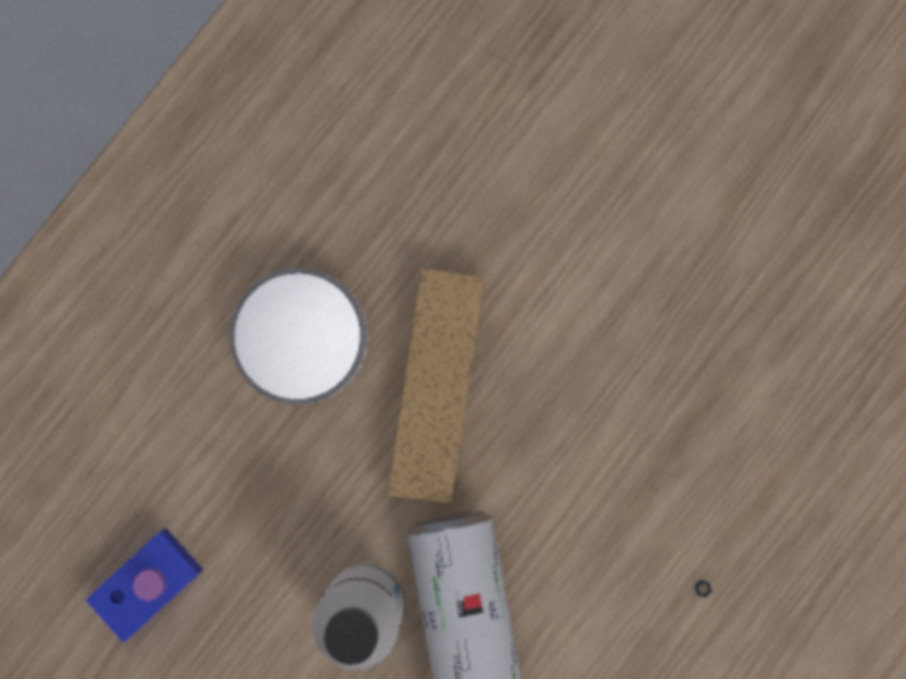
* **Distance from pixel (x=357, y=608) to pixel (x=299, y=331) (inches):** 7.3
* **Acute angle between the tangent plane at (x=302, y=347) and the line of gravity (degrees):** 90
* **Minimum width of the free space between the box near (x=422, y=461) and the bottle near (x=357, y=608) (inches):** 1.8
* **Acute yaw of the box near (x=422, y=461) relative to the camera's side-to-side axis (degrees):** 82
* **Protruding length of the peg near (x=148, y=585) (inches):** 0.5
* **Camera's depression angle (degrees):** 89
